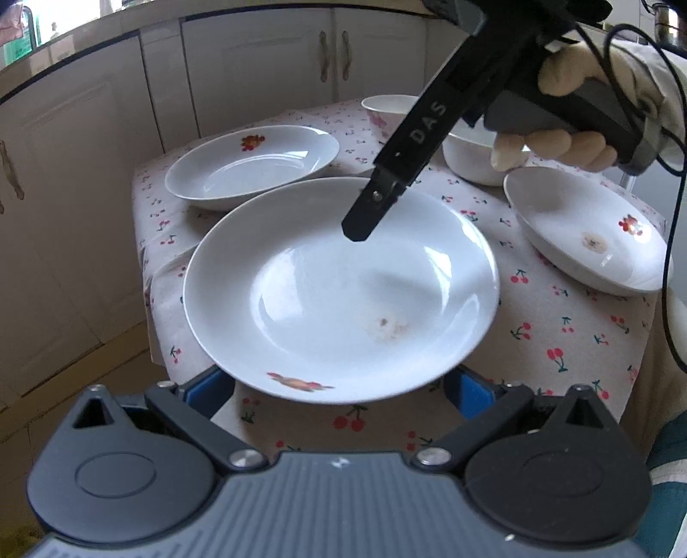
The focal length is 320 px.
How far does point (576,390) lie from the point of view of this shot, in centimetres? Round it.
About 8 cm from the camera.
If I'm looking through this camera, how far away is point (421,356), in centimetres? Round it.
15 cm or so.
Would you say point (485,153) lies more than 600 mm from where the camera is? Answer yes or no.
No.
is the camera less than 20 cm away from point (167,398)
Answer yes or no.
Yes.
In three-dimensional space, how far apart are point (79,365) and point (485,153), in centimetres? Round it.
Looks like 104 cm.
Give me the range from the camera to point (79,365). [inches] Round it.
Its depth is about 26 in.
